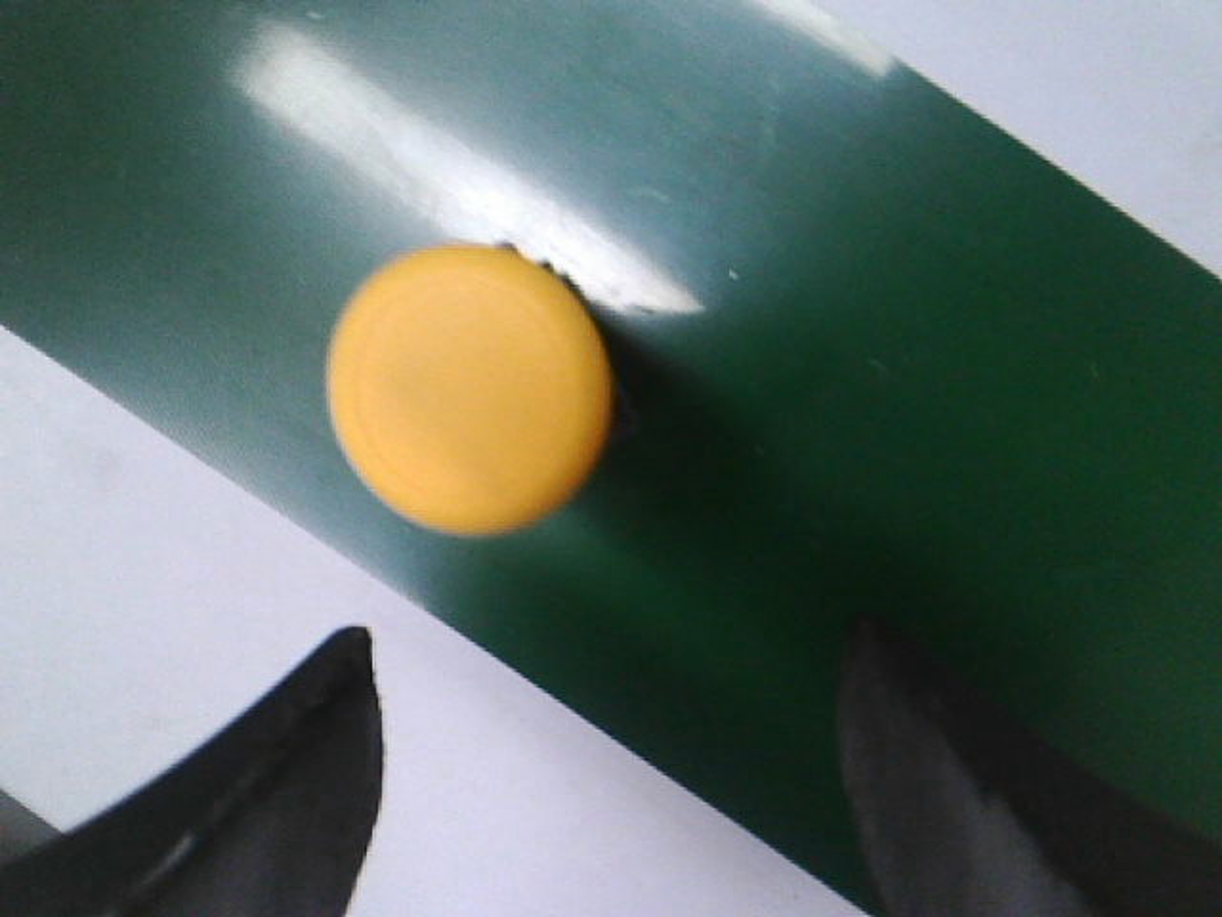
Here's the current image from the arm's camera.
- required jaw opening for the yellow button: 4 centimeters.
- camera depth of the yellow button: 12 centimeters.
